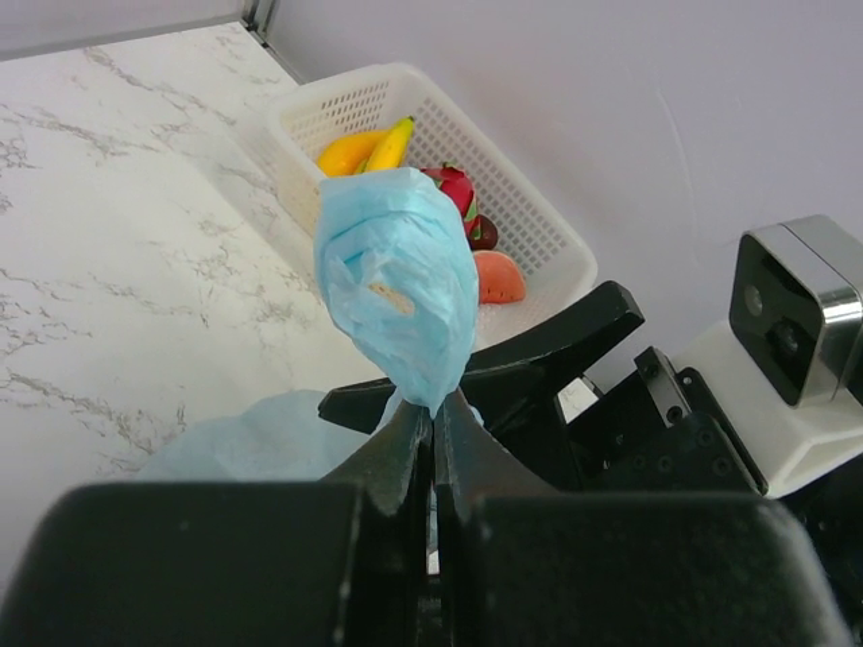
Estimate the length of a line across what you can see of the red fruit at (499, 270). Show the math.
True size ≈ 6.1 cm
Edges: (499, 252), (499, 302)
Size in pixels = 302 − 252 = 50 px
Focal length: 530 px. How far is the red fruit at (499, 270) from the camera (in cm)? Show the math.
Distance = focal length × true size / size in pixels = 530 × 6.1 / 50 = 64.7 cm
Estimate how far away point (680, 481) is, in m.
0.157
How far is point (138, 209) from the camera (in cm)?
47.2
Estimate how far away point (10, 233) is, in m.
0.407
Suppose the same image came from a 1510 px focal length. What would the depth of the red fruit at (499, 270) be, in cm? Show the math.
Distance = focal length × true size / size in pixels = 1510 × 6.1 / 50 = 184.2 cm
